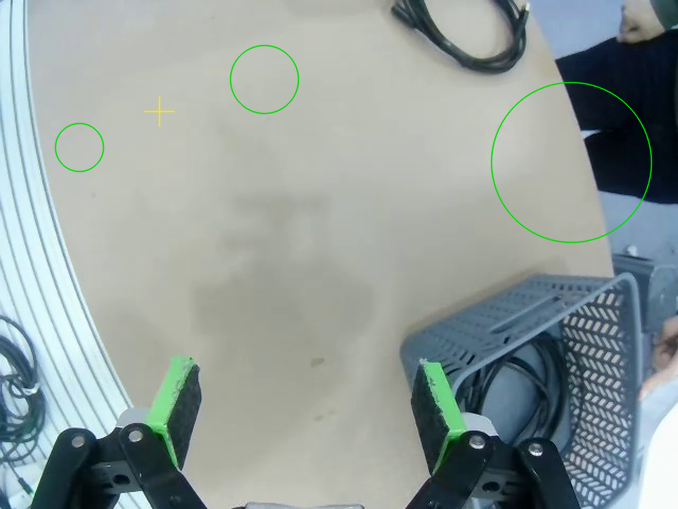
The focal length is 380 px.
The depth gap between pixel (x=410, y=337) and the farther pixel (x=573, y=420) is 5.5 cm.
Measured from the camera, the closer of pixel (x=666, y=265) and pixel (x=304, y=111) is pixel (x=304, y=111).
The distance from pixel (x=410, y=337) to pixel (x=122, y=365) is 28.2 cm.
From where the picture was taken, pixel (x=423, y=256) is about 37.1 cm away.
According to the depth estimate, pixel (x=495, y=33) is 37.1 cm from the camera.
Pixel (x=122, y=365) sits 31.9 cm from the camera.
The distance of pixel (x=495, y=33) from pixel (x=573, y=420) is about 50.5 cm.
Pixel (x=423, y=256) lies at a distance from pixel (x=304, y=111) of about 17.9 cm.
